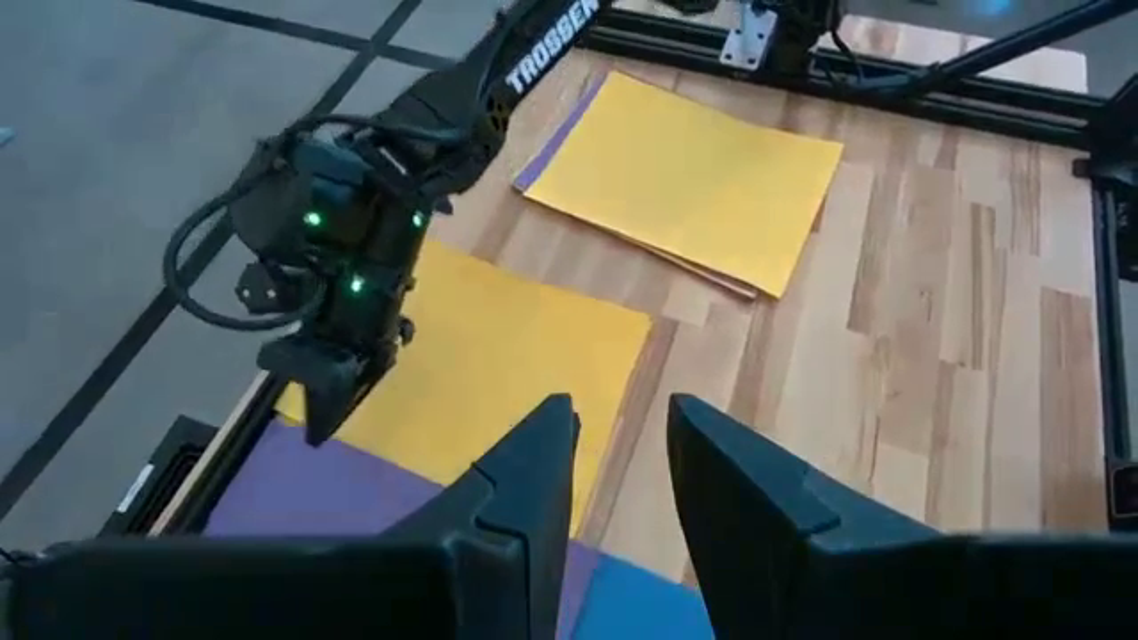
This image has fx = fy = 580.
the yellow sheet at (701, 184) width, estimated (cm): 31.2
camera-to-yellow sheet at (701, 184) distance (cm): 67.5
